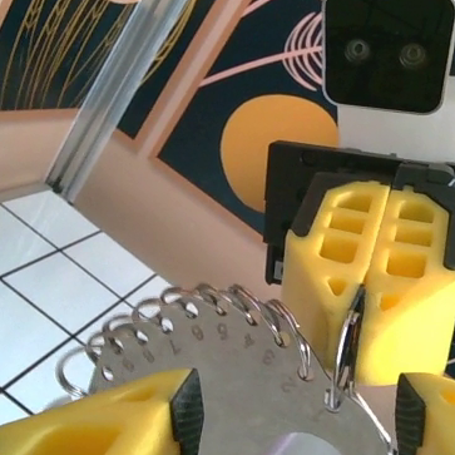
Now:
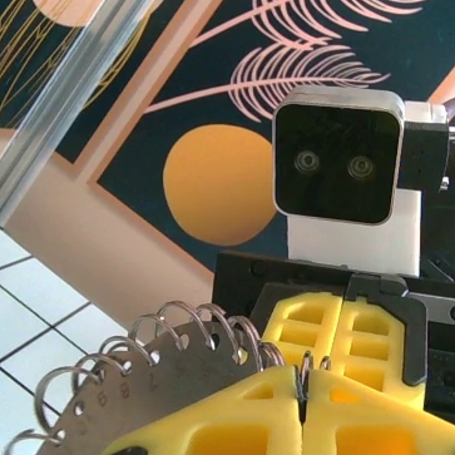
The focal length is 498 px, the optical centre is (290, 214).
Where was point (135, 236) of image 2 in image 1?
[196, 208]
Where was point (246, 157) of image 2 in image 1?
[303, 127]
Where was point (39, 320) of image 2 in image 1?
[110, 293]
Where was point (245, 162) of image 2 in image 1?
[301, 132]
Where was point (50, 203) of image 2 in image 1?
[115, 178]
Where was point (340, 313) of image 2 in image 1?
moved
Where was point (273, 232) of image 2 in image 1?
hidden
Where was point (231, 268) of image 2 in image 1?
moved
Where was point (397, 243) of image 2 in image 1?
moved
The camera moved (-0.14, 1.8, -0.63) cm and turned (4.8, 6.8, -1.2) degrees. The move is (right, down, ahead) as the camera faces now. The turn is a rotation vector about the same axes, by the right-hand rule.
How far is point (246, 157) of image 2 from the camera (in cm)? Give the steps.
Match in image 1: (303, 127)
Lens distortion: small
With the camera's turn undone = (303, 127) rotated by (-4.8, -6.8, 1.2) degrees = (245, 169)
Shift in y = 169 - 157 = 12 px
Pixels from centre = 169 - 214 = -45 px
Depth = (focal length · move down - pixels from centre · move ahead) / shift = (498 · 1.8 - (-45) · (-0.63)) / 12 = (896.4 - 28.35) / 12 = 868.05 / 12 = 72.3 cm
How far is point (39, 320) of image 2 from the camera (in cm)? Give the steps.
Match in image 1: (110, 293)
Lens distortion: small
With the camera's turn undone = (110, 293) rotated by (-4.8, -6.8, 1.2) degrees = (34, 337)
Shift in y = 337 - 320 = 17 px
Pixels from centre = 337 - 214 = 123 px
Depth = (focal length · move down - pixels from centre · move ahead) / shift = (498 · 1.8 - 123 · (-0.63)) / 17 = (896.4 - (-77.49)) / 17 = 973.89 / 17 = 57.3 cm
